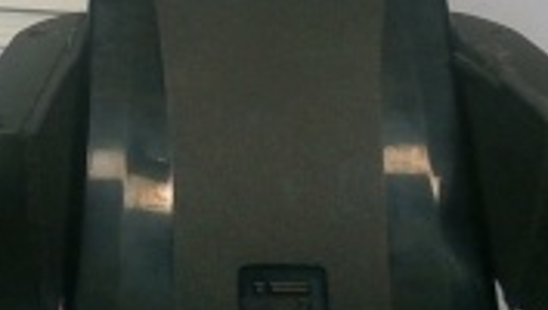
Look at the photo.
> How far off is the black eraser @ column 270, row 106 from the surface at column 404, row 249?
about 2.2 centimeters
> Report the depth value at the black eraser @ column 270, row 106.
about 8.0 centimeters
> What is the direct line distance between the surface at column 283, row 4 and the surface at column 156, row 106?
about 2.1 centimeters
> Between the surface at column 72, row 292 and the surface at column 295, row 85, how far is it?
about 3.5 centimeters
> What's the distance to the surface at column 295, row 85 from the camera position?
about 8.1 centimeters
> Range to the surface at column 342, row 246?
about 7.5 centimeters
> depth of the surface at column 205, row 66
about 8.1 centimeters
